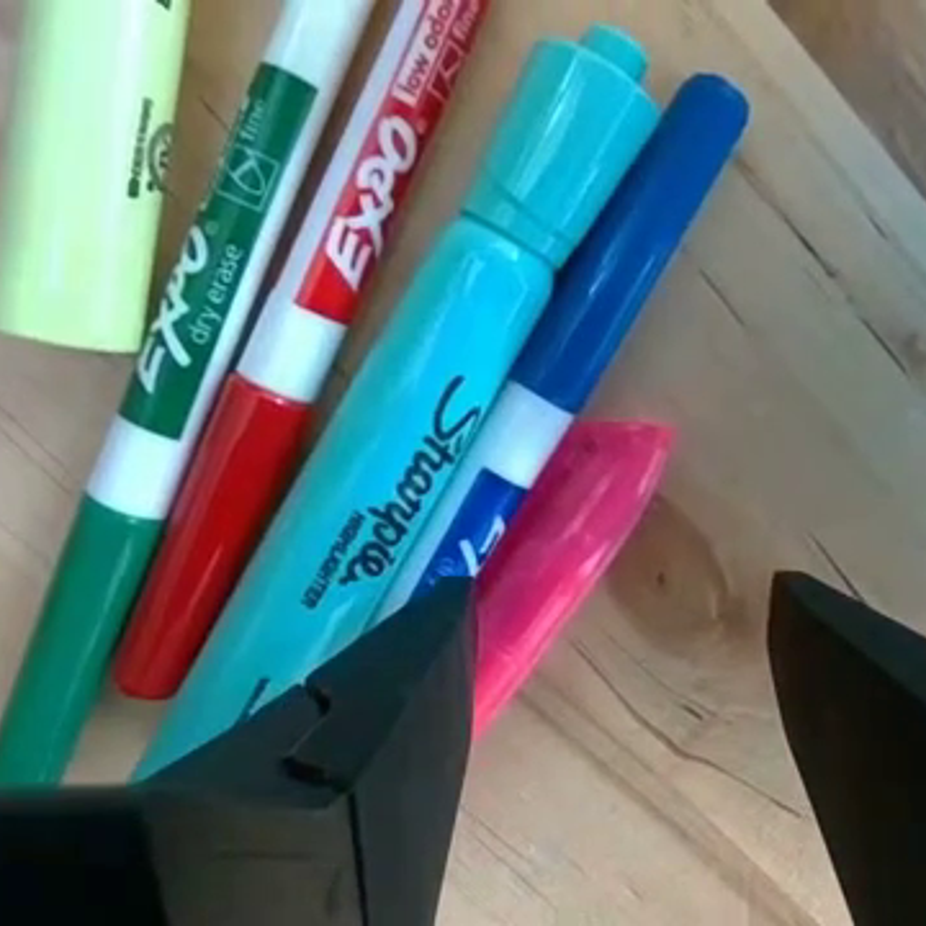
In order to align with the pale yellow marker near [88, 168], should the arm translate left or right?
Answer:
Left.
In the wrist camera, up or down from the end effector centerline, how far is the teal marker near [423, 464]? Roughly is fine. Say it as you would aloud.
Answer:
Two centimetres up.
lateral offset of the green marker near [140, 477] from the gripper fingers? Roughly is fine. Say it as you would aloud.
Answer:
Six centimetres to the left.
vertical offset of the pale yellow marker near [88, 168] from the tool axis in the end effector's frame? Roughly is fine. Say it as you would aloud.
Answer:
Five centimetres up.
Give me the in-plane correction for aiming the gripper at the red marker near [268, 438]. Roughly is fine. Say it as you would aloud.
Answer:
Five centimetres to the left and two centimetres up.
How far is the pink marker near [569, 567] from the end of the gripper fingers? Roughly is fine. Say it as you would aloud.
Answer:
One centimetre.
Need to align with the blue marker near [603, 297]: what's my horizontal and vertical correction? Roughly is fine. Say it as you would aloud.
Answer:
Zero centimetres to the left and four centimetres up.
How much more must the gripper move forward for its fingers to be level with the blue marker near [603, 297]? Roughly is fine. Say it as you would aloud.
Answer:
One centimetre.
